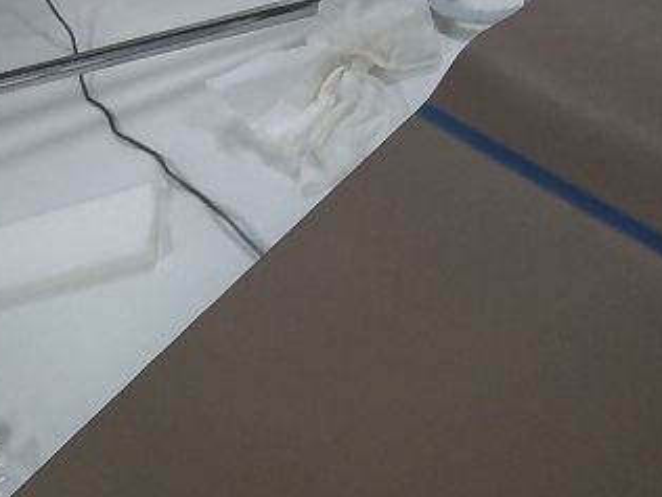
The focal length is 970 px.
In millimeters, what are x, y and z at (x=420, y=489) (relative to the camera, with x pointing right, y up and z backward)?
(44, -118, -478)

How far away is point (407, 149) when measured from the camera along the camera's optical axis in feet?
1.938

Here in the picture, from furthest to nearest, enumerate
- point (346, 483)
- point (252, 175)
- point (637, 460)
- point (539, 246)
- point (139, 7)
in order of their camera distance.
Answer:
1. point (139, 7)
2. point (252, 175)
3. point (539, 246)
4. point (346, 483)
5. point (637, 460)

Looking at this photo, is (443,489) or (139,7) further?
(139,7)

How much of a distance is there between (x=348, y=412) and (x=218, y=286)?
243 mm

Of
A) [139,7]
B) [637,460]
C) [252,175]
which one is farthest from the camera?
[139,7]

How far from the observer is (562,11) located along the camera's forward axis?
0.603 metres

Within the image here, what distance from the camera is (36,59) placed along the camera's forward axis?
958 millimetres

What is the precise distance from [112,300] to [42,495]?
230 mm

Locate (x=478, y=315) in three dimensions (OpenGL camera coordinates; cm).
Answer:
(7.6, -3.5, -51.7)

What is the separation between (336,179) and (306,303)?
0.204 metres

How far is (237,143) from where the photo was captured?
2.620ft

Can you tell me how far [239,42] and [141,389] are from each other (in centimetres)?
39.5

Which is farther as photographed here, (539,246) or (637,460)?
(539,246)

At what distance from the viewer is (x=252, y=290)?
22.70 inches

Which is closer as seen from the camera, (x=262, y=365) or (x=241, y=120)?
(x=262, y=365)

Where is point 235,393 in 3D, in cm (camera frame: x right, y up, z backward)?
(-5.4, -8.2, -54.4)

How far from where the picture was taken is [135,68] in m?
0.896

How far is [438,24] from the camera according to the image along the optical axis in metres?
0.782

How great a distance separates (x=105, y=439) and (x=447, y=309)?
0.695 ft

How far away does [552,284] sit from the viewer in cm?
51.2

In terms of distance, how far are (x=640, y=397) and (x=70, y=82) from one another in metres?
0.643

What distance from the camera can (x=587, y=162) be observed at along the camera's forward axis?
542 millimetres
